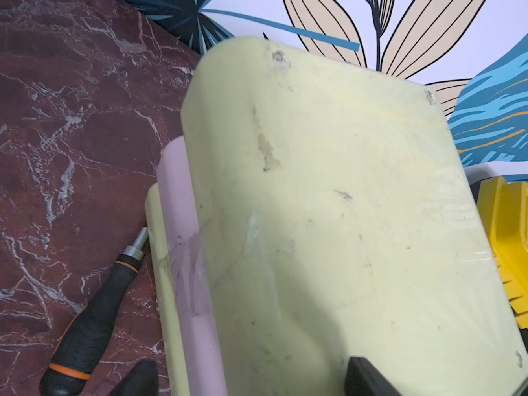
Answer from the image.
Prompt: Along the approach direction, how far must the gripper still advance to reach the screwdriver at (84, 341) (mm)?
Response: About 92 millimeters.

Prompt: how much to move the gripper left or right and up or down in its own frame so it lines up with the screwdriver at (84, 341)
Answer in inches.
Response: Move 5.5 inches to the left and 3.8 inches down.

